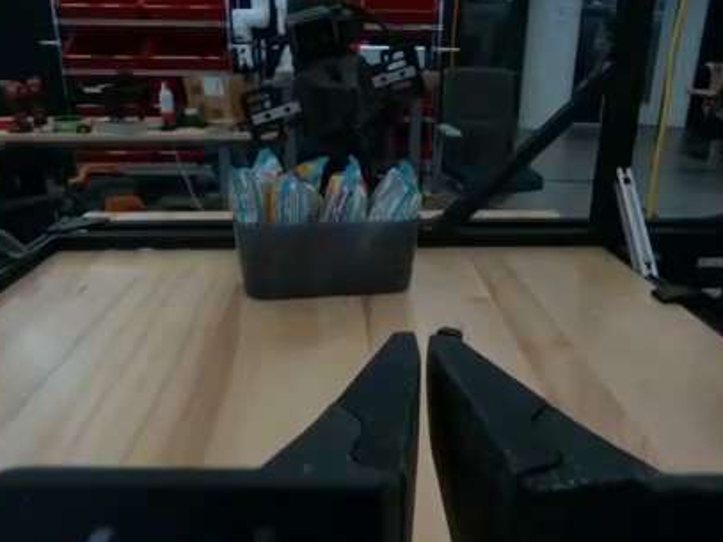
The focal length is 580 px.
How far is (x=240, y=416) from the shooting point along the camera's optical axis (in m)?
0.42

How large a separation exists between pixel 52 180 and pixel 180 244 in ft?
8.58

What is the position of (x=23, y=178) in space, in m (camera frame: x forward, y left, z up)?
(2.910, 1.692, 0.464)

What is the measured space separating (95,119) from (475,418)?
11.440 ft

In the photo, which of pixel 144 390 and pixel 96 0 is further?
pixel 96 0

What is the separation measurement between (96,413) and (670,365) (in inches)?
18.25

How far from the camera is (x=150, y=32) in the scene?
3915mm

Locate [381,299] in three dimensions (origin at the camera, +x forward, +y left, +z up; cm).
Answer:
(61.4, -2.1, -3.0)

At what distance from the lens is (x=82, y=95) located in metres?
3.31

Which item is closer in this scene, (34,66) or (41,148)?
(41,148)

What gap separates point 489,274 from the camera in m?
0.68

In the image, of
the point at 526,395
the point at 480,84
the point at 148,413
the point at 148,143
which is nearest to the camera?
the point at 526,395

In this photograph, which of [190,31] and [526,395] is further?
[190,31]

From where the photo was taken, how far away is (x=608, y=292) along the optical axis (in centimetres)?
63.4

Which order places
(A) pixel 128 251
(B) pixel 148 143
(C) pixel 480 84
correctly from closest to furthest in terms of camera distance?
(A) pixel 128 251, (B) pixel 148 143, (C) pixel 480 84

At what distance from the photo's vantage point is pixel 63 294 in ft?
2.03

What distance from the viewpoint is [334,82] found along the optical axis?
1.795ft

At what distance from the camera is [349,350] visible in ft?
1.67

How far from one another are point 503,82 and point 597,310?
3259 millimetres

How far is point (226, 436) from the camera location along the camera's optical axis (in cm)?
39.4

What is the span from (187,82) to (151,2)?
3.787ft

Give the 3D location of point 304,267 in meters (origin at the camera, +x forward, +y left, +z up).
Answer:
(0.605, 0.059, 0.004)

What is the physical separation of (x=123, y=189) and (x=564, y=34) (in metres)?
4.07
